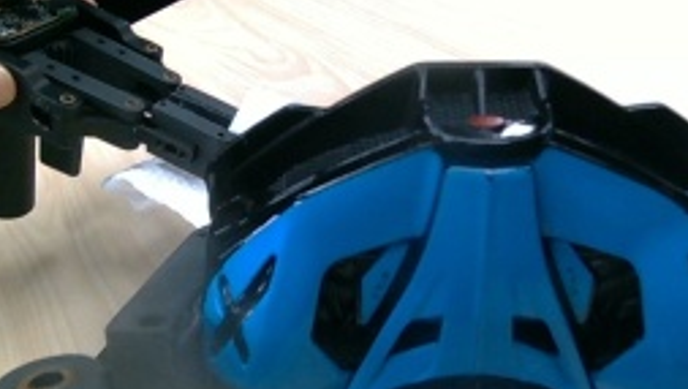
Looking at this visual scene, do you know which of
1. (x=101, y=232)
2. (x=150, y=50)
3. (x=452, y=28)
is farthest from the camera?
(x=452, y=28)

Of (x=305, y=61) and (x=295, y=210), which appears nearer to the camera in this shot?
(x=295, y=210)

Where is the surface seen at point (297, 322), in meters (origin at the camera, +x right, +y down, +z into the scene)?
(-0.005, 0.014, 0.065)

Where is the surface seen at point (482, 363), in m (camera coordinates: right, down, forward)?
(0.015, 0.018, 0.062)

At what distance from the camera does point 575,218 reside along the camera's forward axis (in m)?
0.059

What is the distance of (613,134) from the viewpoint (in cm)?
6.2

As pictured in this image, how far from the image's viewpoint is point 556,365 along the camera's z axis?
0.062 metres

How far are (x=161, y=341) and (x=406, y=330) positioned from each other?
27mm

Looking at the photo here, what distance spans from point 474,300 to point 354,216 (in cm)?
1.5

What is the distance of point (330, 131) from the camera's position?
6.6 cm

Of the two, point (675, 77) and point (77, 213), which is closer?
point (675, 77)

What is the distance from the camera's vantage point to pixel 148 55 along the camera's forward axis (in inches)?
10.72

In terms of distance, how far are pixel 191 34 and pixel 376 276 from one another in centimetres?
48.8

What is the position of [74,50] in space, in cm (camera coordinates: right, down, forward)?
(-11.4, -6.1, 26.5)

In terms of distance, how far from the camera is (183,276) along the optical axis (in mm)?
80

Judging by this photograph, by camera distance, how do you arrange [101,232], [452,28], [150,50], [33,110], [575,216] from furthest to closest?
[452,28]
[101,232]
[150,50]
[33,110]
[575,216]

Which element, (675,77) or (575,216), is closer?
(575,216)

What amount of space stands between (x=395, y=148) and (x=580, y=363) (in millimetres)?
31

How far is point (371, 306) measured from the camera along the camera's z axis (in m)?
0.063

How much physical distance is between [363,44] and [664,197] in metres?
0.363

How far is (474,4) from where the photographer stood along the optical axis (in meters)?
0.406

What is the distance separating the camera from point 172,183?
26.2 centimetres

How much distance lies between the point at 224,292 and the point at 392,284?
0.78 inches
